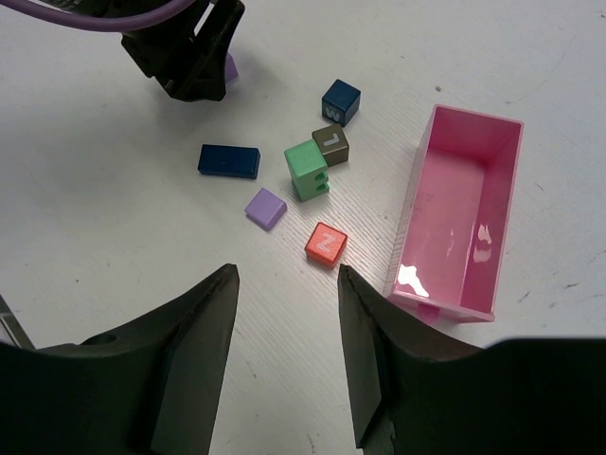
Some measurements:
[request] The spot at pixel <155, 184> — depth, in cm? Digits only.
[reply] 39.2
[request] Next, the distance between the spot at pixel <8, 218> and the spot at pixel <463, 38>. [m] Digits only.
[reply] 0.539
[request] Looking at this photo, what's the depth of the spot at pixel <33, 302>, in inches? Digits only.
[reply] 14.5
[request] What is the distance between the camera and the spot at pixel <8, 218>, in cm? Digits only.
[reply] 39.6
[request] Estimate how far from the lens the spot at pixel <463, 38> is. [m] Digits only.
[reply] 0.413
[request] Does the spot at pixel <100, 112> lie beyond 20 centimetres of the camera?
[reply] Yes.
